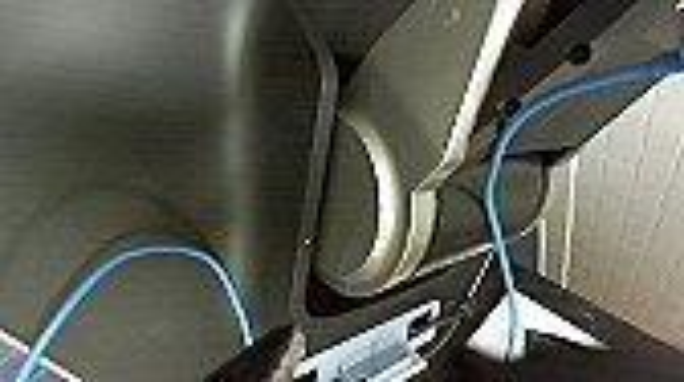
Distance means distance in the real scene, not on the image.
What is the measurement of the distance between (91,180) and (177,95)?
0.060m

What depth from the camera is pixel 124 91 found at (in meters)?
0.177

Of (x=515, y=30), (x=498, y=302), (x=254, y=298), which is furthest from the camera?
(x=498, y=302)

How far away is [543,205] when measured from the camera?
27.5 centimetres

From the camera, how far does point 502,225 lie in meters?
0.252

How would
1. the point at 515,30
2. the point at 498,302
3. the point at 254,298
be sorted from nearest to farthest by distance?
1. the point at 515,30
2. the point at 254,298
3. the point at 498,302

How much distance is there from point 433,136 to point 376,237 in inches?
2.38

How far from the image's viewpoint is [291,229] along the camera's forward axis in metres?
0.228

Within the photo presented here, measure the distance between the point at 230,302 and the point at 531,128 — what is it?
0.691 ft

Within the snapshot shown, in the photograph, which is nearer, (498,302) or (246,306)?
(246,306)

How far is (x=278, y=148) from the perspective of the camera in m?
0.216

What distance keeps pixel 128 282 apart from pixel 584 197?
1.469m

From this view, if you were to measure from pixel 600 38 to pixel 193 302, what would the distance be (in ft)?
0.810

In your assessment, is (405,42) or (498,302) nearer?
(405,42)

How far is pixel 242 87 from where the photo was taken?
20.9 centimetres

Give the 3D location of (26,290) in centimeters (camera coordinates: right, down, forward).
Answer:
(-15.0, 4.3, 17.5)

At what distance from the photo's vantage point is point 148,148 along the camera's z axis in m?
0.191

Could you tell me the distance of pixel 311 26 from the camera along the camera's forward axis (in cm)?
20.0

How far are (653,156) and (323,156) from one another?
118.4 cm

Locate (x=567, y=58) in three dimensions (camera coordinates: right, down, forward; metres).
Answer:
(0.093, -0.057, 0.146)

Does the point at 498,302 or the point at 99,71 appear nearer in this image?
the point at 99,71

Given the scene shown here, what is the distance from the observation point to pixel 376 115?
19.5 cm

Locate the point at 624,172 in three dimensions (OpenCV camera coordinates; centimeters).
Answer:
(86.9, -8.6, 110.1)
